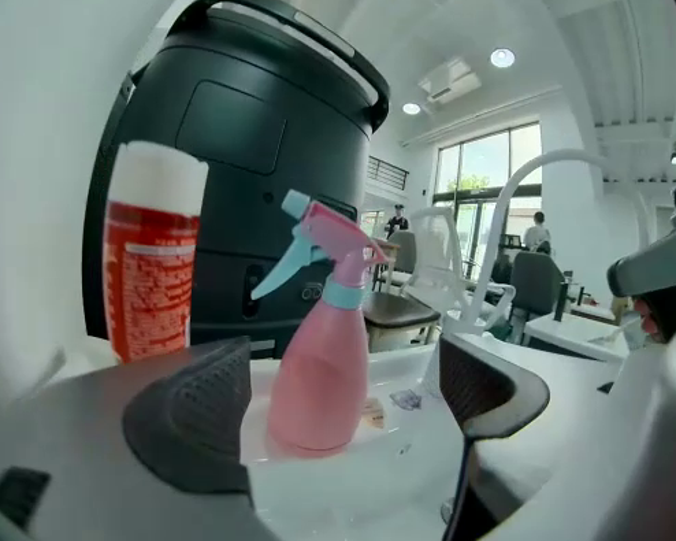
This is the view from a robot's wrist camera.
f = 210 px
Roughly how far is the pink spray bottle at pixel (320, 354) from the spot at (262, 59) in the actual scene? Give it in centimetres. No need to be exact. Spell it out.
Forty-three centimetres
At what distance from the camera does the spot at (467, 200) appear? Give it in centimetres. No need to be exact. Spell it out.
Four hundred eighty-eight centimetres
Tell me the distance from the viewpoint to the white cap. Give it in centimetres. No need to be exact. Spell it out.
Nine centimetres
